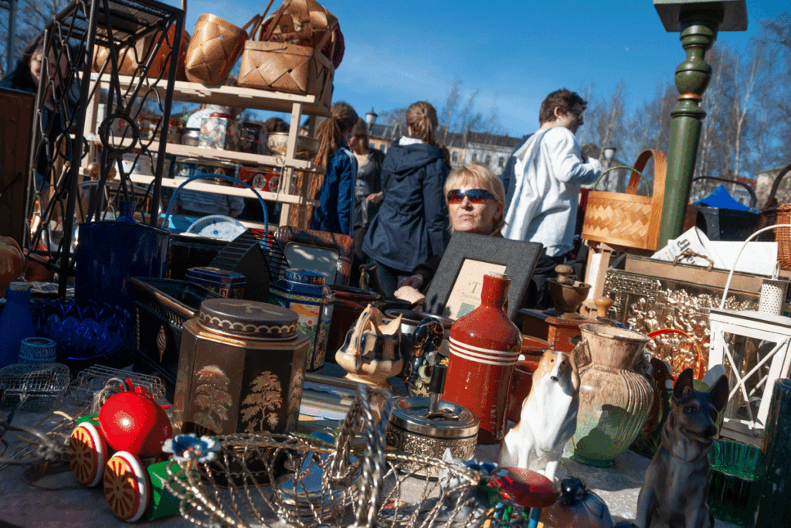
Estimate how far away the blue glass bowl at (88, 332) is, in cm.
109.8
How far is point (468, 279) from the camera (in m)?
1.64
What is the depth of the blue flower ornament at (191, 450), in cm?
54.9
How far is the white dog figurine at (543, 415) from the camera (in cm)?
86.5
